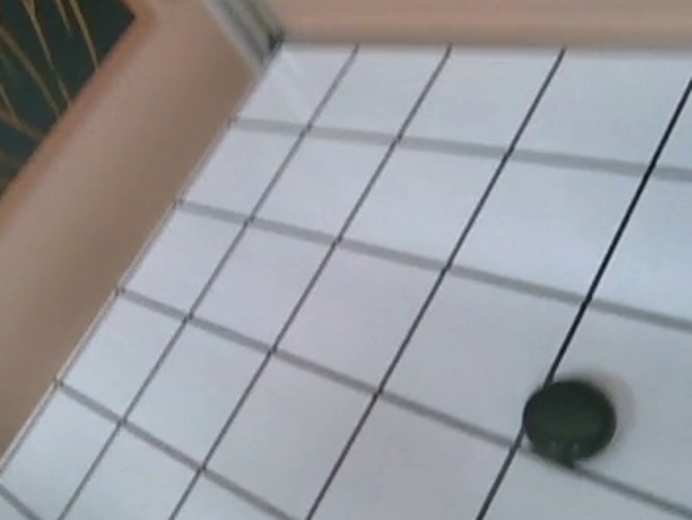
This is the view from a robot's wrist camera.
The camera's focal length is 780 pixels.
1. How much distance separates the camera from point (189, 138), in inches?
From the lens, point (189, 138) is about 32 in away.
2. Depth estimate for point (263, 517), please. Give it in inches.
The distance from the camera to point (263, 517) is 19 in.
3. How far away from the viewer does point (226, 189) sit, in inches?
Seen from the camera, point (226, 189) lies at a depth of 28 in.
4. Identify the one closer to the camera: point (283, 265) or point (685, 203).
Of point (283, 265) and point (685, 203), nearest the camera position is point (685, 203).
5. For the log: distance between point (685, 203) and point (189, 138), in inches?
Straight-line distance, point (685, 203) to point (189, 138): 20 in.
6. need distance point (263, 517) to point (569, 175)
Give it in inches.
Measured in 3D, the distance from point (263, 517) to point (569, 175) is 12 in.
